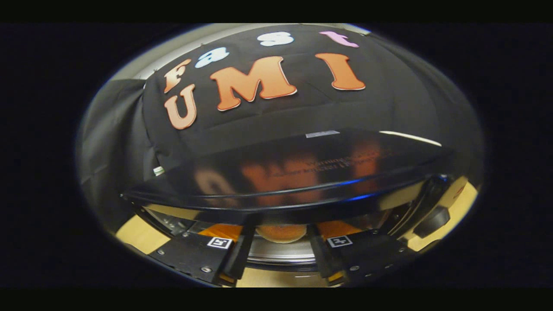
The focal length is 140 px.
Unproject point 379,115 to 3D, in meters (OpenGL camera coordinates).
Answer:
(0.465, 0.248, -0.518)

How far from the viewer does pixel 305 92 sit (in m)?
0.528

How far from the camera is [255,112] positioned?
23.21 inches

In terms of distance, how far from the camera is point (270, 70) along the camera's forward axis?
0.499 meters

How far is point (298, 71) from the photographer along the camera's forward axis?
19.32 inches

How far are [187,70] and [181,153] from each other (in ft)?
1.971

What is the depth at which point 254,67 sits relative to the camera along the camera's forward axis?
496 mm

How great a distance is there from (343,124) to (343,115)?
0.045 m

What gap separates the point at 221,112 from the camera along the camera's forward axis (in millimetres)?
605

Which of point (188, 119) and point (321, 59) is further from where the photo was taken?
point (188, 119)

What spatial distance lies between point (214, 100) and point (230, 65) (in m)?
0.223

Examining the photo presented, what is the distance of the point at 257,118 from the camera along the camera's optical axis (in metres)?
0.601

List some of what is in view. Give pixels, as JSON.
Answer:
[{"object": "dark knob", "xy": [432, 221]}, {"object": "black toaster oven", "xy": [302, 172]}, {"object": "pale wooden table", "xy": [136, 235]}, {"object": "silver bar", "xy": [281, 255]}, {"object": "round orange-brown bun", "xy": [281, 233]}]

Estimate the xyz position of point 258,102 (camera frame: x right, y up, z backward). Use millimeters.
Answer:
(-98, 298, -568)

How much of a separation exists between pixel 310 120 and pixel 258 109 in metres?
0.238

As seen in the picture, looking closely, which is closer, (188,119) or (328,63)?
(328,63)

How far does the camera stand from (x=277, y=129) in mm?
611
